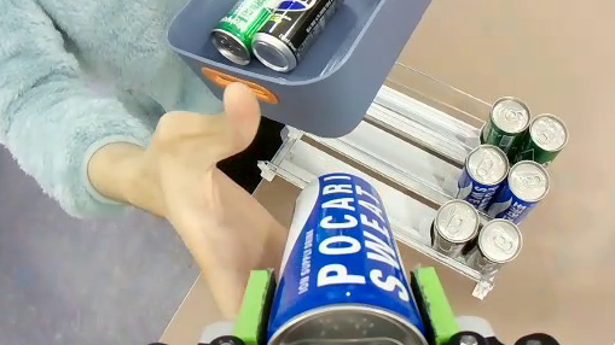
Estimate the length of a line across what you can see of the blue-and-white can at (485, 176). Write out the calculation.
True size ≈ 4.7 cm
Opposite edges: (465, 165), (500, 185)
Apparent size = √((500 − 465)² + (185 − 165)²) = 40 px
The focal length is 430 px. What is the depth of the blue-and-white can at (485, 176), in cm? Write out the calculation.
Distance = focal length × true size / apparent size = 430 × 4.7 / 40 = 50.5 cm
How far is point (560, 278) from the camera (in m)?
0.561
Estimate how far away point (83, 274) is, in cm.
154.9
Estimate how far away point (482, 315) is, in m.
0.556
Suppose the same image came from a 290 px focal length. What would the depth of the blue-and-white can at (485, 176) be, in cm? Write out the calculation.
Distance = focal length × true size / apparent size = 290 × 4.7 / 40 = 34.1 cm
